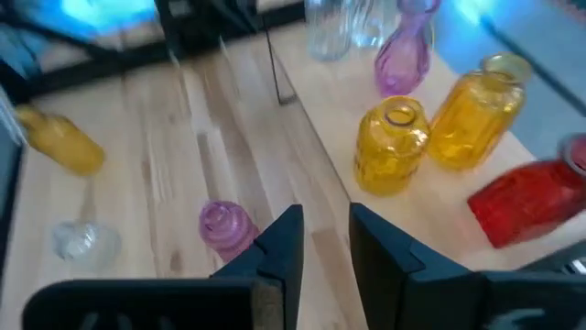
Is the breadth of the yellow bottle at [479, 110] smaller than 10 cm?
yes
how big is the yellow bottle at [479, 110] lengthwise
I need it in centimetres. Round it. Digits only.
11
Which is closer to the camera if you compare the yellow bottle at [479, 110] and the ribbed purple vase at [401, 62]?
yellow bottle
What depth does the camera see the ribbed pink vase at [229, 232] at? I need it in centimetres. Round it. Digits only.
34
